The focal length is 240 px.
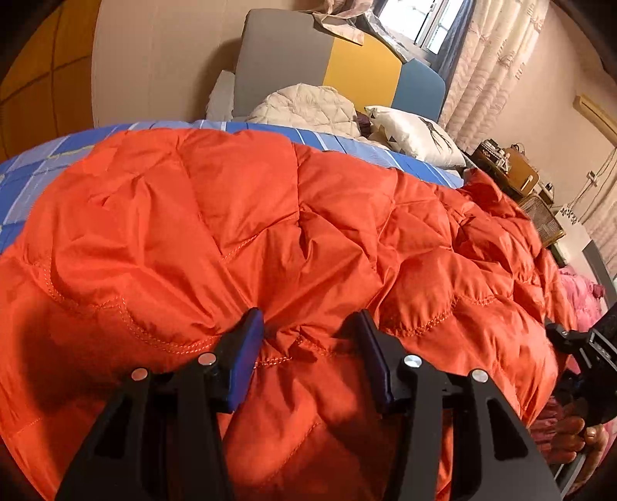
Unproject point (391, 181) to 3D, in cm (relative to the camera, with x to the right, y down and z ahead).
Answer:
(6.7, -6.4, 18.1)

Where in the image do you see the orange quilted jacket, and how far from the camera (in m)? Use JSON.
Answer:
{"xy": [309, 239], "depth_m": 0.125}

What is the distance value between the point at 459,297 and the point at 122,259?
0.626ft

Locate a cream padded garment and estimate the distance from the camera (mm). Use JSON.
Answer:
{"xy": [309, 108], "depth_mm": 727}

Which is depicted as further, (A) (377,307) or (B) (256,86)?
(B) (256,86)

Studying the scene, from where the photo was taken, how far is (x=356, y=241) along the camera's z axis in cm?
13.4

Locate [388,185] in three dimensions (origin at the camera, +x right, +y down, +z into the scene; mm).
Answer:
(63, -59, 176)

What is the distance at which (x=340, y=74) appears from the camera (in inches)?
32.20

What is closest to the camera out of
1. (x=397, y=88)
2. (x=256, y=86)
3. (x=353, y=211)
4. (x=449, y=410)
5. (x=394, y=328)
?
(x=449, y=410)

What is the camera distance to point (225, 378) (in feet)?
0.216

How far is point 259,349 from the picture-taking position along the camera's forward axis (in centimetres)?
9.9

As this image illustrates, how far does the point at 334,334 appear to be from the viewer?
108 millimetres

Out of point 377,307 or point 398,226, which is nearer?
point 377,307

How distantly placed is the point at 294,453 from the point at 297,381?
1.26 inches

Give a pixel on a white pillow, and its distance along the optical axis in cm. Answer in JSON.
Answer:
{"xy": [417, 131], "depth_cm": 76.2}

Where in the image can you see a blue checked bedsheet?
(35,166)

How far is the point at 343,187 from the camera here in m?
0.151

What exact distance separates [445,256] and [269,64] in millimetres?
1007

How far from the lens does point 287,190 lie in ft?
0.456

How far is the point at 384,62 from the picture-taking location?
0.810 m

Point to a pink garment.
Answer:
[579,285]

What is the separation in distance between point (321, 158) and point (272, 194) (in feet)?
0.182
